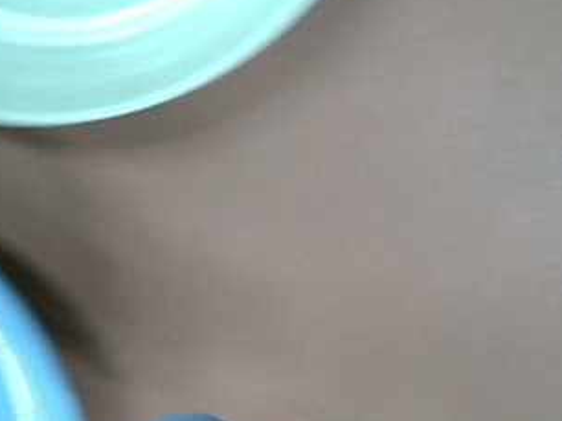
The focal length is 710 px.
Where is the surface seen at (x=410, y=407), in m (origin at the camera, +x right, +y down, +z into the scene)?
(0.045, 0.069, 0.251)

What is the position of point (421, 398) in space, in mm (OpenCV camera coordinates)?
(49, 65, 250)

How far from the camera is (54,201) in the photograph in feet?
0.772

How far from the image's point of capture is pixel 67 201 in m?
0.235

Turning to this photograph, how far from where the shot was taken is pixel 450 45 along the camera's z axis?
22.9 centimetres

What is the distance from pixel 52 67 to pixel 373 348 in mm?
142

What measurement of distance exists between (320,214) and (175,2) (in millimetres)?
83

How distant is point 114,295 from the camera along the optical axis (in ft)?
0.792

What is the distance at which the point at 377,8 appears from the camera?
22.7 centimetres

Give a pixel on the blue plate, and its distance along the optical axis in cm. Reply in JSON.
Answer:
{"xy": [43, 394], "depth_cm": 24.3}

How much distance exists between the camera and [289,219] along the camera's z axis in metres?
0.238

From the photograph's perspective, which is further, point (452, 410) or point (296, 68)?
point (452, 410)

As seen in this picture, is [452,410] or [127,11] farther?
[452,410]

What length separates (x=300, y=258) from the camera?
24.1cm

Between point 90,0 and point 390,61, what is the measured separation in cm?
9.7

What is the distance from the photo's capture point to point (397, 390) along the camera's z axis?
0.249 m

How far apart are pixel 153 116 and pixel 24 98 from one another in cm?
4.1

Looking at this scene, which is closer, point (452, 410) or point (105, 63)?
point (105, 63)

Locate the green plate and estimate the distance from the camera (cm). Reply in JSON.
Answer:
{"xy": [256, 15], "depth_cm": 22.0}
